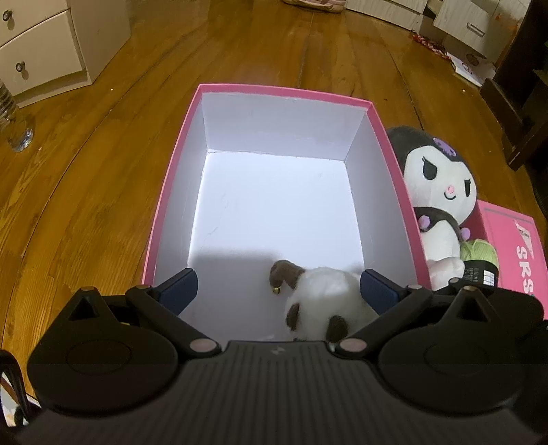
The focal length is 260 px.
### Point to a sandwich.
I can't answer that: there isn't a sandwich in the photo.

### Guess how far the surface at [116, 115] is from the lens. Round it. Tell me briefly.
It's roughly 36 centimeters from the lens.

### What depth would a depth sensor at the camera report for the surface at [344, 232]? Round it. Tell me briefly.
Close to 30 centimeters.

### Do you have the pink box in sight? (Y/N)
Y

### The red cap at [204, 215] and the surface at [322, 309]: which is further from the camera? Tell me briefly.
I don't see a red cap.

